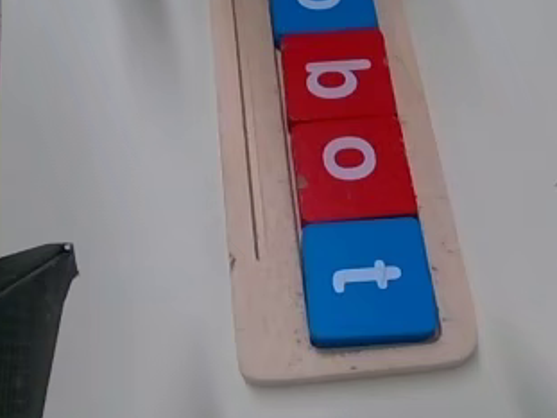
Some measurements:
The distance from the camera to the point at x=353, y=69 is 21 cm.
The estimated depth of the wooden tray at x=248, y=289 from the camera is 19 cm.
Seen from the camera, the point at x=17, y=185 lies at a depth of 21 cm.
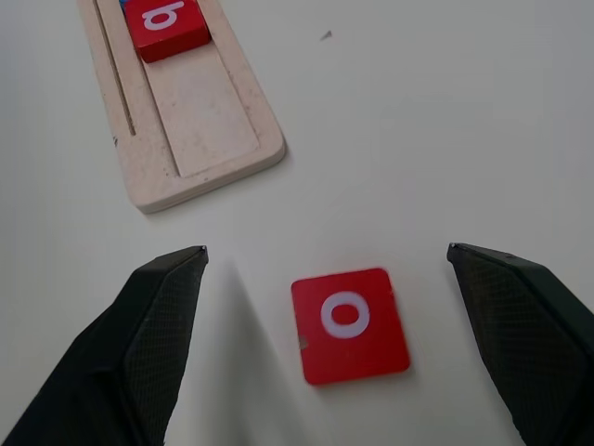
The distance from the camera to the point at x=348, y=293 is 12 cm.
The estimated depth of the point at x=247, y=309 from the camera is 13 cm.
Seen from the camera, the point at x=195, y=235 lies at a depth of 14 cm.
